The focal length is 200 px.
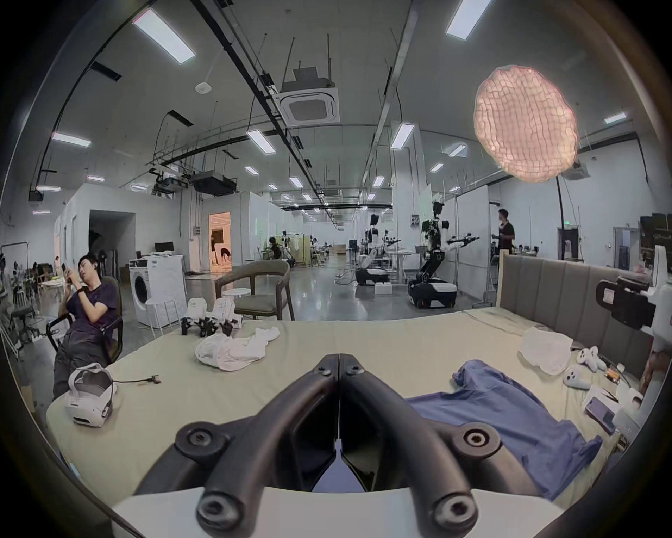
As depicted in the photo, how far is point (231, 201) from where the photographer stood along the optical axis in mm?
6585

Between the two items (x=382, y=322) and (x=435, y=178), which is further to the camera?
(x=435, y=178)

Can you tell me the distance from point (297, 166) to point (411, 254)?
18.658 ft

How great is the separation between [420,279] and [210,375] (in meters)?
2.759

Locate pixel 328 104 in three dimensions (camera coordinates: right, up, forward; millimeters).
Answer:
(-120, 2722, 2571)

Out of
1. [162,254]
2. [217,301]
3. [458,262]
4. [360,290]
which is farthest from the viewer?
[360,290]

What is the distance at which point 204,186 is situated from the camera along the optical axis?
18.471 feet

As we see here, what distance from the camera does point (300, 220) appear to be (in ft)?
25.617

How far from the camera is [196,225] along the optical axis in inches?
247.58

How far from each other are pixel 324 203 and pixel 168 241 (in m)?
6.216

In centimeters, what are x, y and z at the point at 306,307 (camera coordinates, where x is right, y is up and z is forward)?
(-46.1, -59.9, 305.1)

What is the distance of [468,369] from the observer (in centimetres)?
46.1

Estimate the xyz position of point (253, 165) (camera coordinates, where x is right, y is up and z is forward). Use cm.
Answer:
(-322.0, 404.6, 674.3)

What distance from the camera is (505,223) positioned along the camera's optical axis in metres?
3.164

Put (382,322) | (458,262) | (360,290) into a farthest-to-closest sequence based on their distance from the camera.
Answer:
(360,290), (458,262), (382,322)

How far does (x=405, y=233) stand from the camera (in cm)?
574.7

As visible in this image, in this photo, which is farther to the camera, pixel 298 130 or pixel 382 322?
pixel 298 130

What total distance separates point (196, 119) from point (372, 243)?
6378 mm

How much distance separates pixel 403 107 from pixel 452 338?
6.296 m

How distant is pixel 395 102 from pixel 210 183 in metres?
6.325

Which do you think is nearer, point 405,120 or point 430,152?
point 405,120

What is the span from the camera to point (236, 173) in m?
6.542

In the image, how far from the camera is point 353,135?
5.951 m
